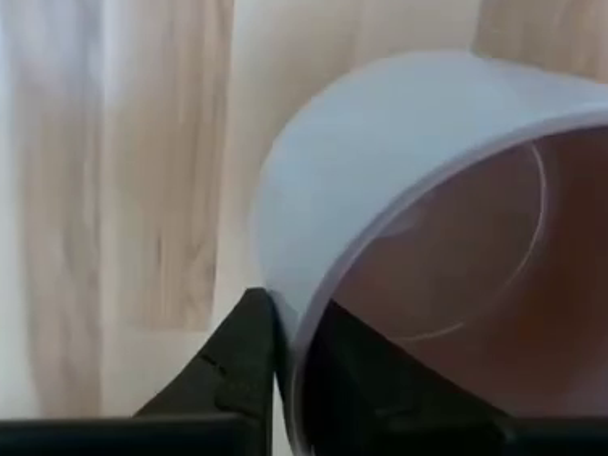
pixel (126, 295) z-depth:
8.1 in
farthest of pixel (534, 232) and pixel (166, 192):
pixel (166, 192)
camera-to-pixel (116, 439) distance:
1.3 in
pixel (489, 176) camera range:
6.2 in
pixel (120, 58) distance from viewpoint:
7.1 in
